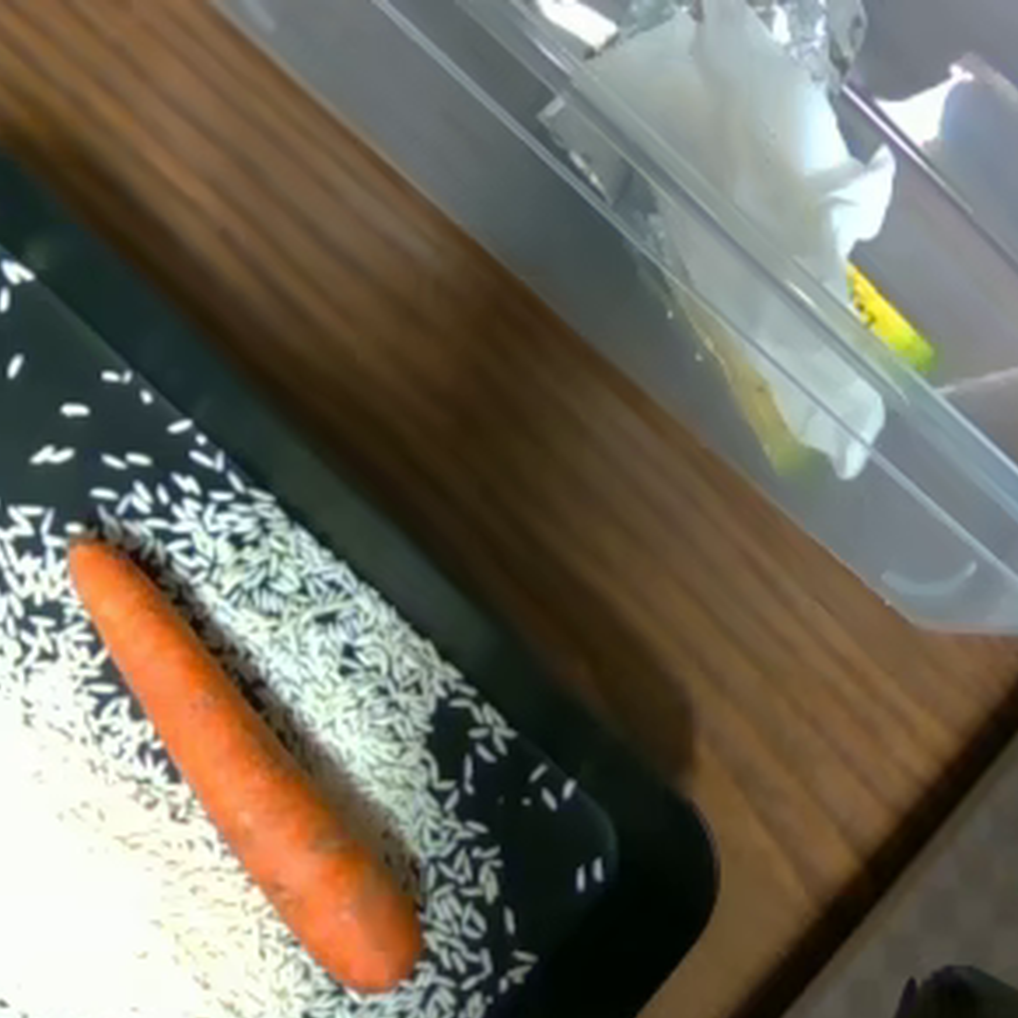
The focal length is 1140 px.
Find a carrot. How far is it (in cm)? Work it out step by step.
Location: (323, 876)
Edge pixels: (71, 543), (399, 980)
Size in the image = √((399 − 71)² + (980 − 543)²) = 546 px
Actual size ≈ 13.6 cm
Distance from the camera = focal length × actual size / size in the image = 1140 × 13.6 / 546 = 28.4 cm
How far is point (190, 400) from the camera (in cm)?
29.5
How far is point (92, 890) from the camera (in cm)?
29.4
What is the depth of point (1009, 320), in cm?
34.9
